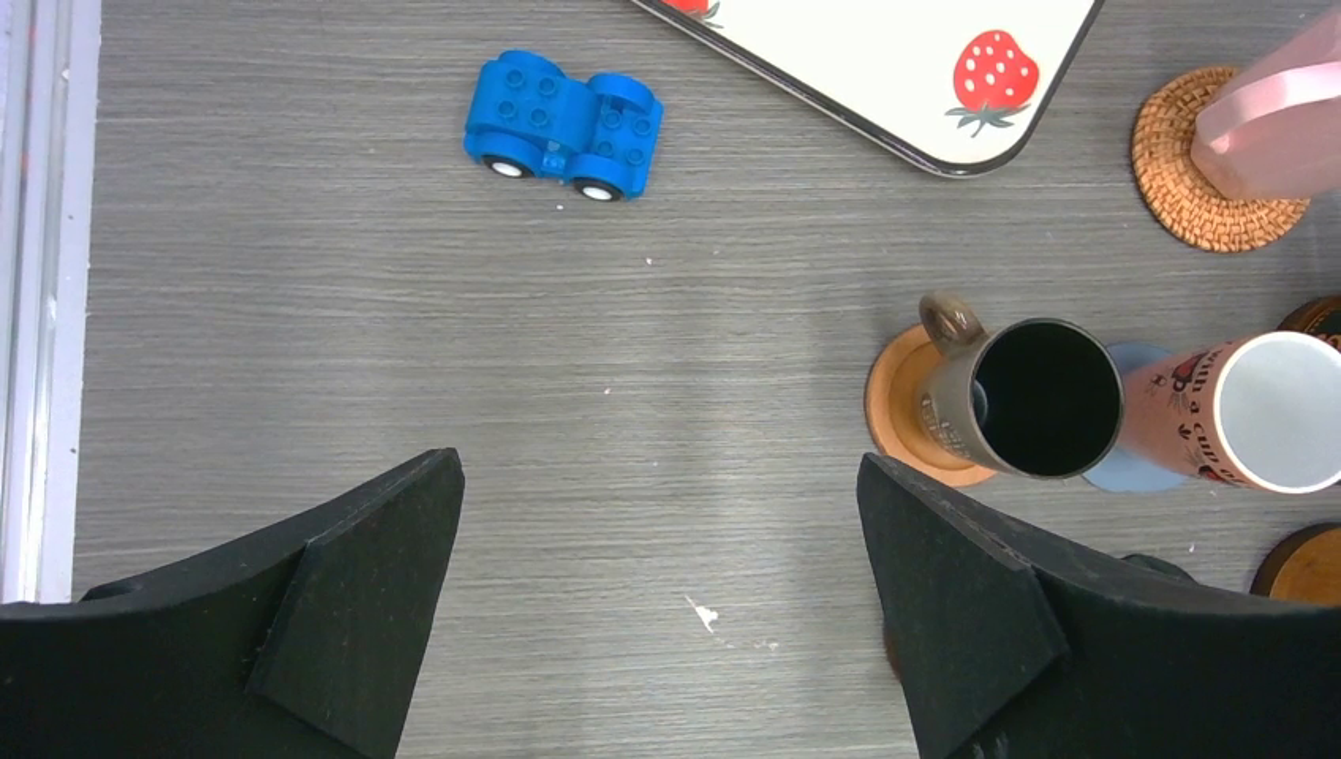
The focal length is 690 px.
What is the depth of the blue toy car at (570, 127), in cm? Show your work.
Real size ≈ 9.3 cm
Edges: (471, 103), (653, 148)
Size in pixels = √((653 − 471)² + (148 − 103)²) = 187 px
Distance = focal length × real size ÷ size in pixels = 690 × 9.3 ÷ 187 = 34.3 cm
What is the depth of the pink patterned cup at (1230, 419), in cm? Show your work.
Real size ≈ 6.0 cm
Edges: (1230, 342), (1230, 483)
Size in pixels = 483 − 342 = 141 px
Distance = focal length × real size ÷ size in pixels = 690 × 6.0 ÷ 141 = 29.4 cm
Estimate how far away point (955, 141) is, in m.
0.38
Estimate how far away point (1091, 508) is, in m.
0.37
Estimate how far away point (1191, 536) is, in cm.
37.2
